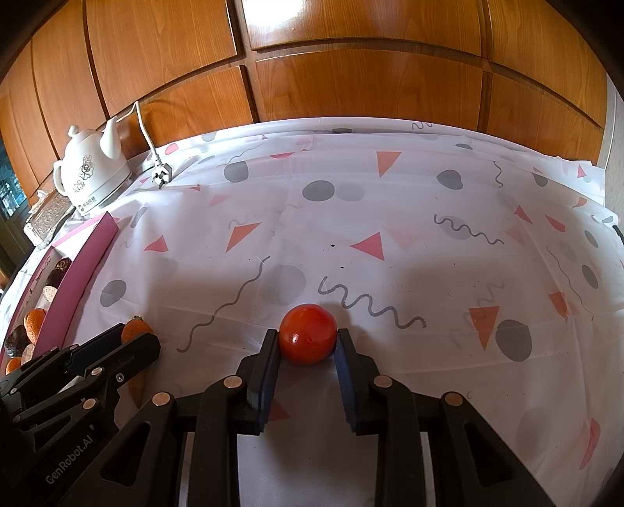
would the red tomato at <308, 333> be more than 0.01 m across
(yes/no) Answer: Yes
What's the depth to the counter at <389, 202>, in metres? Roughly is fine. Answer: Depth: 0.20 m.
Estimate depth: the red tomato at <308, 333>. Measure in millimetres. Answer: Somewhere near 107 mm.
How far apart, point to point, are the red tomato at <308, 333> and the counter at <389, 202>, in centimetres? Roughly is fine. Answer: Best guess: 15 cm.
